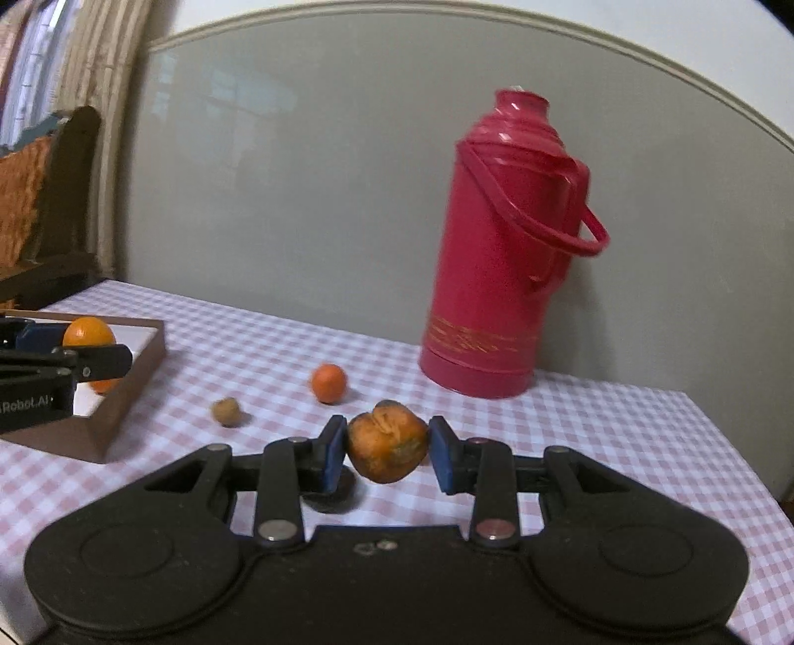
Q: Looking at the picture, what's the actual width of the wrinkled brownish-orange fruit at x=387, y=439? Report lengths in centimeters. Just the number.
A: 3.0
Q: Which is at less depth: the red container at x=516, y=211 or the wrinkled brownish-orange fruit at x=387, y=439?
A: wrinkled brownish-orange fruit
Q: Give me the width of the small orange fruit at x=329, y=379, please. Report lengths in centimeters. Just the number.
A: 3.6
